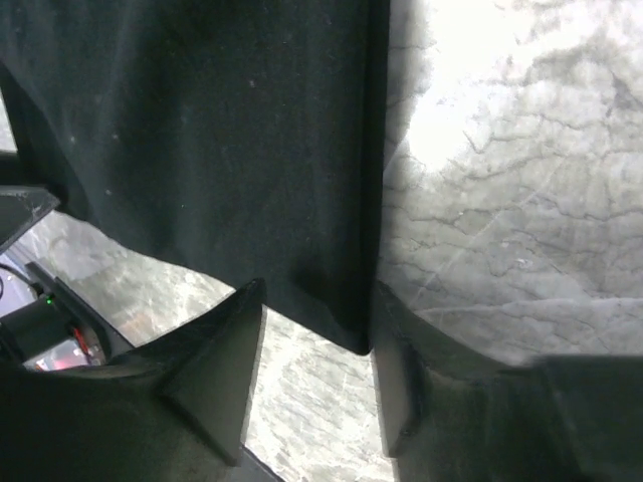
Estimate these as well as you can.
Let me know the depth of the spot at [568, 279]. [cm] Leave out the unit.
10.5
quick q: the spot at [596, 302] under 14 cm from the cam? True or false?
true
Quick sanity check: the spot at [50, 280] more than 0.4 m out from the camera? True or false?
true
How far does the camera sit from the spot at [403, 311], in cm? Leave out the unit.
10.7
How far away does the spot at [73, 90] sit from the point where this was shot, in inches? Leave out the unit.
8.2
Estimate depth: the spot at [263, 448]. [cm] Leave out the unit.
29.4
